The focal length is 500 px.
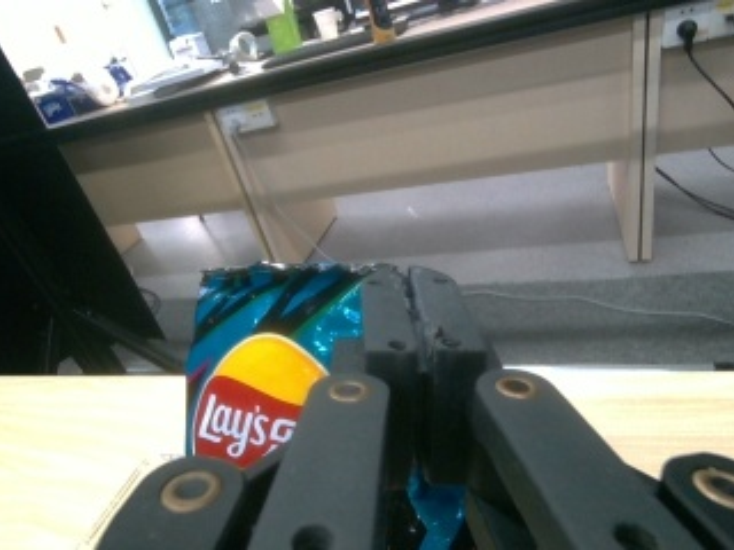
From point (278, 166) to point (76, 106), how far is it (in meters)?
0.754

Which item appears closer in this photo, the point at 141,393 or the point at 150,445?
the point at 150,445

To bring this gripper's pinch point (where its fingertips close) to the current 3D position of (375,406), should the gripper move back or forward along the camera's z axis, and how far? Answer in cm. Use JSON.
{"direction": "back", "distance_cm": 4.5}

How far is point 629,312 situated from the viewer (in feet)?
4.288

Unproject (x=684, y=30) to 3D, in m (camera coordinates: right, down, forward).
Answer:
(0.699, -0.539, 1.106)

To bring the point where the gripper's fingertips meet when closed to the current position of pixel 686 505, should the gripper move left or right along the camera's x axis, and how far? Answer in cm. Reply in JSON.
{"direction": "right", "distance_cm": 2.7}

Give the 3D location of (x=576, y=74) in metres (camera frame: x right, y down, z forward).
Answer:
(0.513, -0.492, 1.227)

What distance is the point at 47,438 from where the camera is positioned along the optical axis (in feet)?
1.472

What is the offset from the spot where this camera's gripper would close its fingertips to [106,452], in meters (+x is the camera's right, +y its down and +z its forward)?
(-0.228, 0.144, 0.304)

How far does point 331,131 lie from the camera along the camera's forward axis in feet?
4.732

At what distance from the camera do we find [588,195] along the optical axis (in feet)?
6.106

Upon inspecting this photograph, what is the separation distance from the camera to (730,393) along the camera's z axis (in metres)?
0.319

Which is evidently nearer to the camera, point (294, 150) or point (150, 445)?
point (150, 445)

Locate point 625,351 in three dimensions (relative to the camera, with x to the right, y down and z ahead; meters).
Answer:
(0.619, 0.184, 1.206)

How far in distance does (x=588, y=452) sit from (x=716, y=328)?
139.9 centimetres

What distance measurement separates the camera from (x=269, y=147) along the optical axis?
1518mm

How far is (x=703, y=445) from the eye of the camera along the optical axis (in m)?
0.294

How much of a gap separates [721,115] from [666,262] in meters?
0.420

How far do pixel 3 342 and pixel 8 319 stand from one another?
65 millimetres

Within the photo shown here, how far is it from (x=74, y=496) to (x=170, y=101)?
2.627 ft

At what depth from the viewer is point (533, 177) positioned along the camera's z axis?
209.0cm

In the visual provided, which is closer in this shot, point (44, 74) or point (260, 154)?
point (260, 154)

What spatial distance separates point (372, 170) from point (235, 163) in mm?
442

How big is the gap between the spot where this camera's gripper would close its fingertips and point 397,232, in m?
1.879

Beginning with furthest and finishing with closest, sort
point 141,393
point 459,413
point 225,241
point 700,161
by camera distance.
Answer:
point 225,241 → point 700,161 → point 141,393 → point 459,413

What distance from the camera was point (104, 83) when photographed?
5.690ft

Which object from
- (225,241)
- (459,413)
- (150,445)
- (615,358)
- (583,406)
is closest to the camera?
(459,413)
